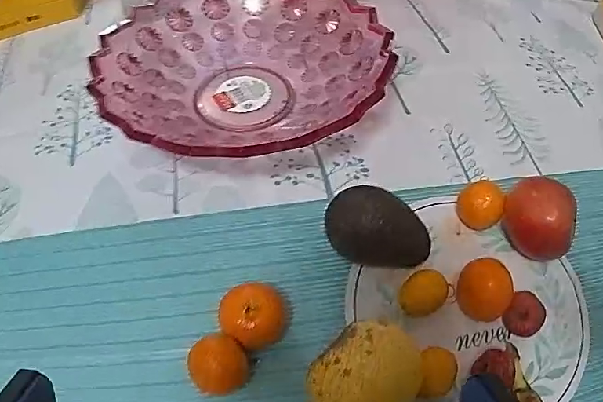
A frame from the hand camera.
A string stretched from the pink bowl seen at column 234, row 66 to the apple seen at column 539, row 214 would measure 32 cm.
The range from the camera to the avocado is 32 cm.
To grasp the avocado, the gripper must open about 5 cm.
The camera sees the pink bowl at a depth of 47 cm.
